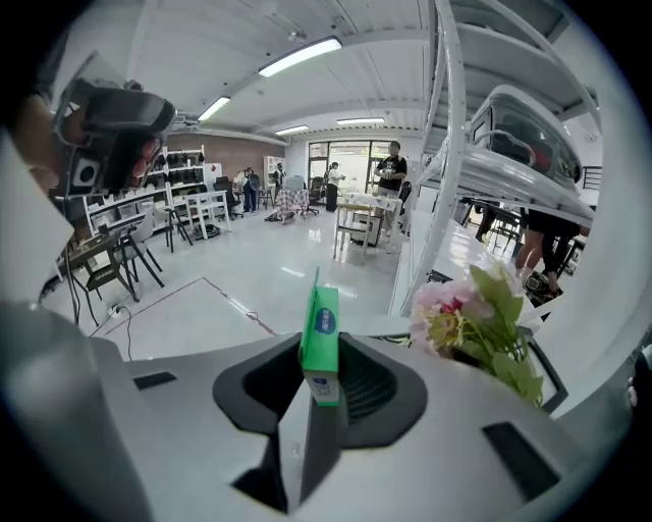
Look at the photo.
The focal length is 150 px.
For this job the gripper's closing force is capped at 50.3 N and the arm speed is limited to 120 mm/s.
Distance from the spot at (422, 205) to the small green package located at (322, 327)?
536 cm.
Relative to the camera, is the small green package located at (322, 327) nearer than the spot at (358, 185)? True or false?
True.
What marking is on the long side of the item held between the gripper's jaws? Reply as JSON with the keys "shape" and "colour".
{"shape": "oval", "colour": "blue"}
Estimate the camera's range to the spot at (422, 205).
419 cm.
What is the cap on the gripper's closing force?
50.3 N
From the camera's viewpoint, is the spot at (246, 187) closer in than the spot at (263, 259)? True or false?
False.
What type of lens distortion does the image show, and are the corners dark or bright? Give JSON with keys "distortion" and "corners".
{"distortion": "fisheye", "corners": "dark"}
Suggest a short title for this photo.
Gripper view of a busy workshop
